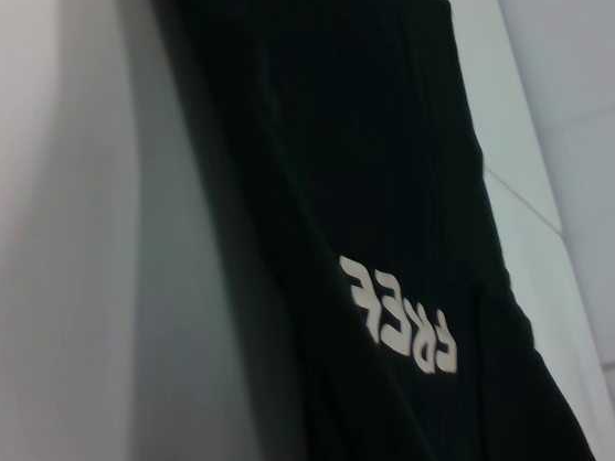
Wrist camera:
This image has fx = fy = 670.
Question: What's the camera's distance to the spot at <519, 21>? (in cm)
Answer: In camera coordinates, the spot at <519, 21> has a depth of 112.3 centimetres.

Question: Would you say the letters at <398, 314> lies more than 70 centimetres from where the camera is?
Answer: no

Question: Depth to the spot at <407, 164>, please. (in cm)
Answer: The distance between the lens and the spot at <407, 164> is 53.6 centimetres.

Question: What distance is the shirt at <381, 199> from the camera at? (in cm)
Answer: Relative to the camera, the shirt at <381, 199> sits at a depth of 47.1 centimetres.

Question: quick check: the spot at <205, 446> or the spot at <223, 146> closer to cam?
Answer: Weighing the spot at <205, 446> against the spot at <223, 146> for camera distance, the nearer is the spot at <205, 446>.

